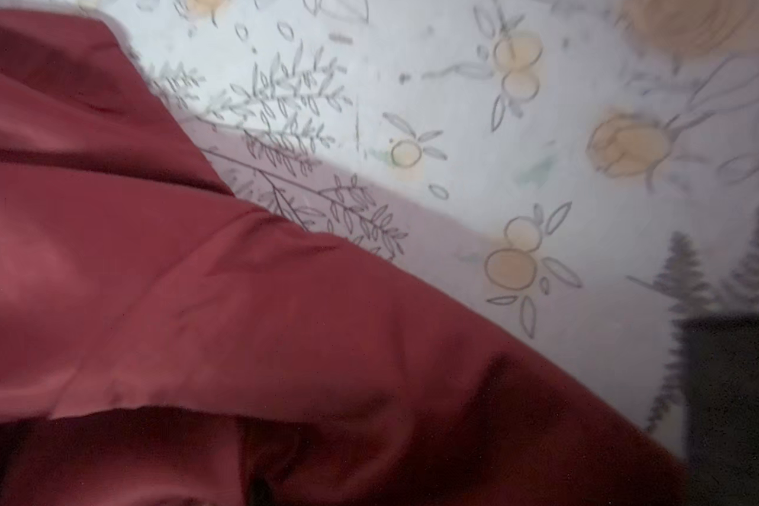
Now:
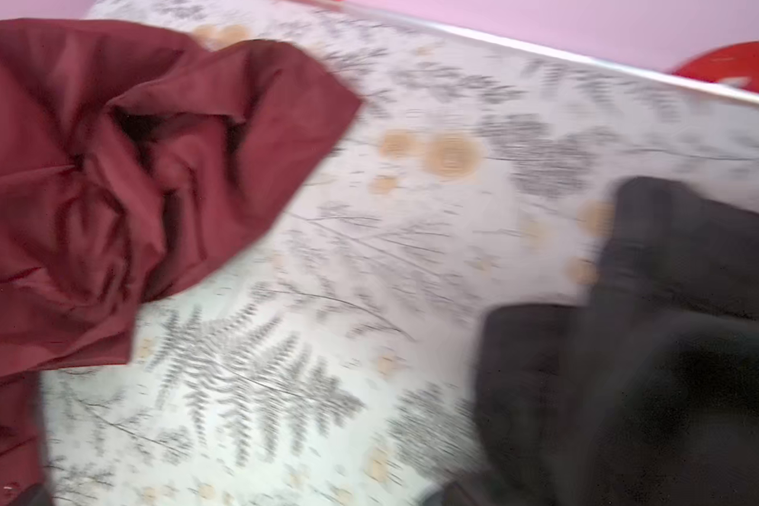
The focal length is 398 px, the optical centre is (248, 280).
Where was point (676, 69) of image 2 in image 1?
out of view
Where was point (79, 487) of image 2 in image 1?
out of view
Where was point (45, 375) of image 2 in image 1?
out of view
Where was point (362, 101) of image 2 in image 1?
out of view
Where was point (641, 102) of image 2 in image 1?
out of view
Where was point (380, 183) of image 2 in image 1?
out of view
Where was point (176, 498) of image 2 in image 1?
out of view
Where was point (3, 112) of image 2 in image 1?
out of view
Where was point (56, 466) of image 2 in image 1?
out of view
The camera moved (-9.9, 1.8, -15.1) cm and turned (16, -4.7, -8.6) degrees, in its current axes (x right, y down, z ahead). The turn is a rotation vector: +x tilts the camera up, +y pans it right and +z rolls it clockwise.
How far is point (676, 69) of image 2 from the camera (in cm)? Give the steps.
In image 1: out of view, so can't triangulate
Depth by eye ≈ 30.2 cm
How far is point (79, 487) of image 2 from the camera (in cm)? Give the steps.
In image 1: out of view, so can't triangulate
Depth by eye ≈ 28.4 cm
